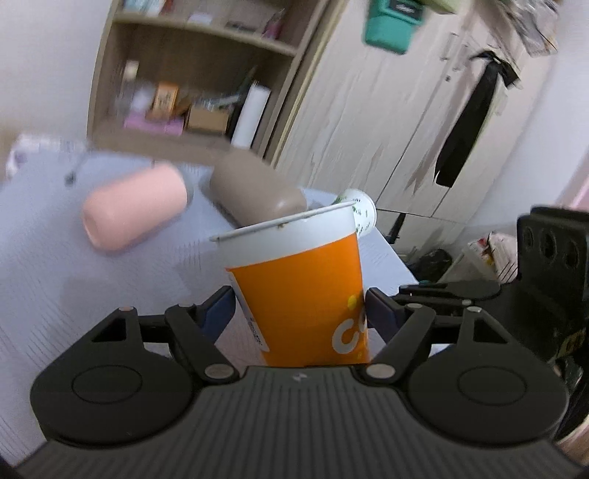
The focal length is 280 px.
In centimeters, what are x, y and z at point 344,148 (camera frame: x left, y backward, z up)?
(-12.9, -73.0, 21.5)

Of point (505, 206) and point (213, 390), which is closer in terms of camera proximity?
point (213, 390)

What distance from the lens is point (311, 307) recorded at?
4.72 inches

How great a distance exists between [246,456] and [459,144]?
887 mm

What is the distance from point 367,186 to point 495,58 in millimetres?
616

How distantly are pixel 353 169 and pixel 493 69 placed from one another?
564 mm

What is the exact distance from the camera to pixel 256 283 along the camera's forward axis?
0.120 m

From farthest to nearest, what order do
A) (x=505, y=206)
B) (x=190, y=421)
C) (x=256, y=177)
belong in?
1. (x=505, y=206)
2. (x=256, y=177)
3. (x=190, y=421)

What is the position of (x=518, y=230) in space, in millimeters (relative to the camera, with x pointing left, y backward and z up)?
(-167, -157, -3)

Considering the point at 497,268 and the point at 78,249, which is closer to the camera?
the point at 78,249

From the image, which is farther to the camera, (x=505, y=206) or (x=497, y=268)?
(x=505, y=206)

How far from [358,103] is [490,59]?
473mm

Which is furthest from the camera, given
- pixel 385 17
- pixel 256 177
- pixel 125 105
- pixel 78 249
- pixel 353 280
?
pixel 125 105

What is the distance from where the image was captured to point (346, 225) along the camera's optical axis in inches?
4.93

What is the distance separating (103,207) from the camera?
18.8 centimetres

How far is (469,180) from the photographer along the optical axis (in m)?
1.048

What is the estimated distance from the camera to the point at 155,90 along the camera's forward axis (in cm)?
69.1

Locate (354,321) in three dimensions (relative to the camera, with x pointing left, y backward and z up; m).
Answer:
(-0.029, -0.132, -0.048)

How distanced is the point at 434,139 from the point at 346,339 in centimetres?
88.1

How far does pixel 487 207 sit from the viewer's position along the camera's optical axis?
118.9 cm

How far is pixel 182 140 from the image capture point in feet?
2.184

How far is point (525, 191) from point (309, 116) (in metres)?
1.138

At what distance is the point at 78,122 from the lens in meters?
0.724
